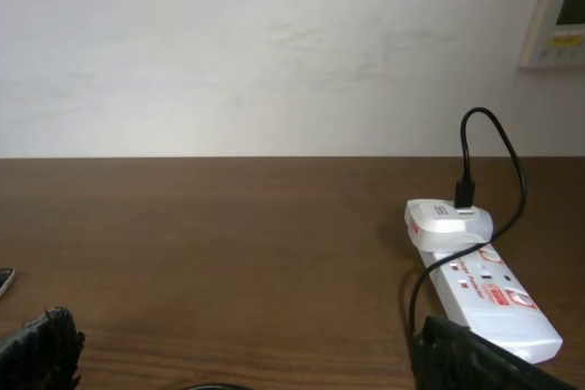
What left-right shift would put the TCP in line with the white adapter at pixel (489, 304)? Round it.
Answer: 19 centimeters right
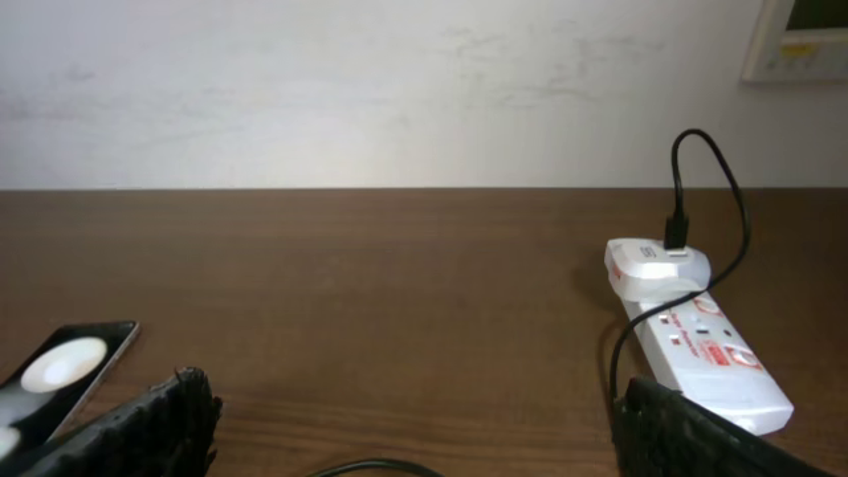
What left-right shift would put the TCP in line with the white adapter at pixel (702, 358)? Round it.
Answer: 19 centimeters right
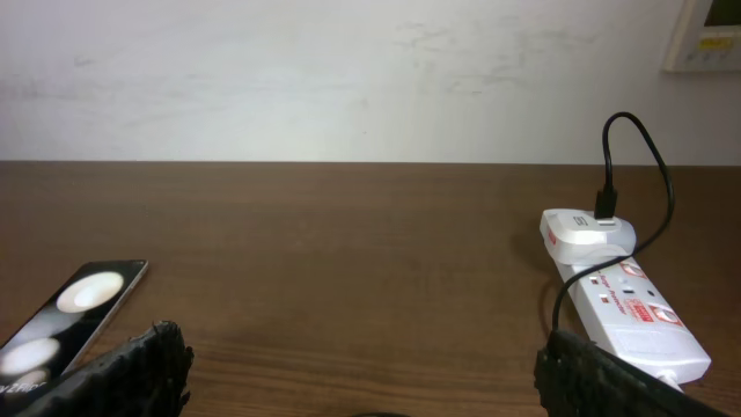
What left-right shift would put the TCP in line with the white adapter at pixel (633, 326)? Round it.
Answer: 20 centimeters right
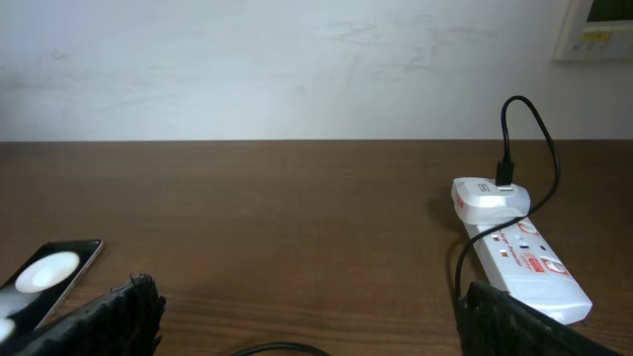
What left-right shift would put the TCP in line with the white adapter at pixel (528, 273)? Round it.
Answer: 19 centimeters right
